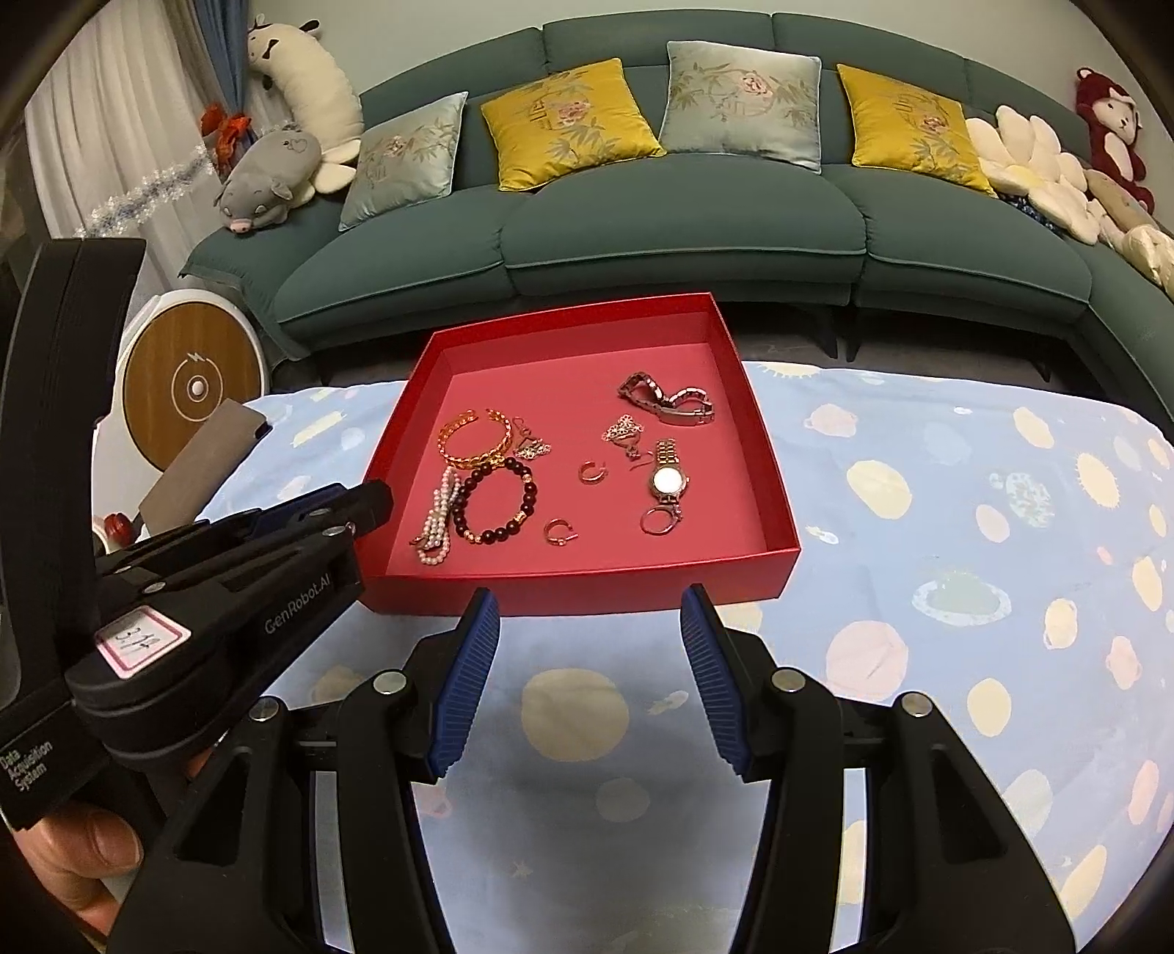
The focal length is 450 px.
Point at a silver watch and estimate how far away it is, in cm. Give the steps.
Pixel: (664, 399)
Edges: (619, 387), (713, 413)
Size in pixels = √((713 − 619)² + (413 − 387)²) = 98 px
Actual size ≈ 7.3 cm
Depth = focal length × actual size / size in pixels = 450 × 7.3 / 98 = 33.5 cm
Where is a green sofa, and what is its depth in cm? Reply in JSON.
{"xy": [661, 229], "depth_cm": 71.6}
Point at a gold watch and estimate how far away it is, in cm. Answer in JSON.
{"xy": [666, 478], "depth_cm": 26.8}
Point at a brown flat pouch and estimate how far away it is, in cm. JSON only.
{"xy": [200, 470], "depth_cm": 38.1}
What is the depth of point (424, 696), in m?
0.08
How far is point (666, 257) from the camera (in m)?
0.74
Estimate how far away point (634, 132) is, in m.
0.88
